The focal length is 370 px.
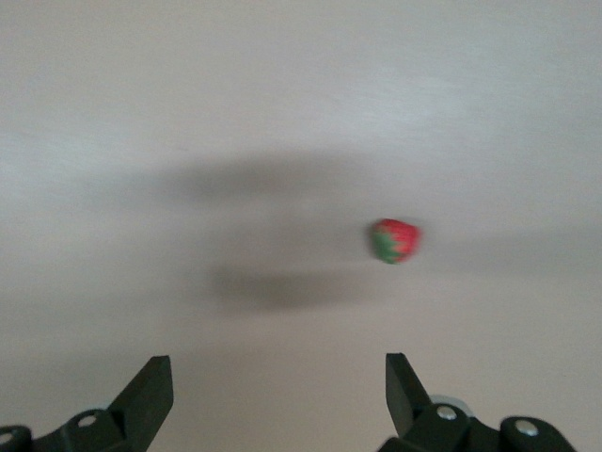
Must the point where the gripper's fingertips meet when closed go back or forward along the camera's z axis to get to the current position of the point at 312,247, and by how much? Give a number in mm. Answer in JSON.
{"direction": "forward", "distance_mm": 127}

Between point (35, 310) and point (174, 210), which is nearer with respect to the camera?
point (174, 210)

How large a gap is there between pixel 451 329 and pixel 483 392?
0.07 meters

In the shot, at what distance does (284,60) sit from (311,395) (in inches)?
10.85

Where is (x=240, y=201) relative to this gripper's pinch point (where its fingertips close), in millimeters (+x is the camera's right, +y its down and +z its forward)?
(-39, -80, 124)

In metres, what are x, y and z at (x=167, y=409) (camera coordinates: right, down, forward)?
(-0.054, 0.073, 0.144)

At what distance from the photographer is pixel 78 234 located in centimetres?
30.6

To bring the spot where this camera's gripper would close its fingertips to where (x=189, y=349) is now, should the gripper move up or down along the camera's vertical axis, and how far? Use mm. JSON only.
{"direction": "down", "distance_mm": 49}

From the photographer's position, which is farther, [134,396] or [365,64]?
[365,64]

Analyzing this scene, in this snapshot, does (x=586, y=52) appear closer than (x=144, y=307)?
Yes

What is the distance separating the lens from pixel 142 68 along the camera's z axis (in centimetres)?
27.2

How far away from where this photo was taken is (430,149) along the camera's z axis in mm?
267

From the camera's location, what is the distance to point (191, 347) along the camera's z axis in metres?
0.32

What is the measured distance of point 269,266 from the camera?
298mm

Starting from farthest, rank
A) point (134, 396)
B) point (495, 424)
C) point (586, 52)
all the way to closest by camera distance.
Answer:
point (495, 424)
point (586, 52)
point (134, 396)

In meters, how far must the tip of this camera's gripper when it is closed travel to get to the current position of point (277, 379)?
0.17

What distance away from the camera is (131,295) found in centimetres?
31.5

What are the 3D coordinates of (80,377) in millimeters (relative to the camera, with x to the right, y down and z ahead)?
(-209, 140, 338)

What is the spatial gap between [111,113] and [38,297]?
18.0 cm

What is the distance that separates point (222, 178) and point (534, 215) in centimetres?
23.9

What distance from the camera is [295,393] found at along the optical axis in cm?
32.2

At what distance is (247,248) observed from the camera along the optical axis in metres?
0.30

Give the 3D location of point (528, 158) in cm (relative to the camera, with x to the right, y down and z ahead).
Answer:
(16.3, -5.0, 26.2)

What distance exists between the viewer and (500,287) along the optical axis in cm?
28.5

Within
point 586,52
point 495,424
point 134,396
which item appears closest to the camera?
point 134,396

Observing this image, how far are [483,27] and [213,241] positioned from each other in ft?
0.82

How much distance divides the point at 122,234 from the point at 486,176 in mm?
292
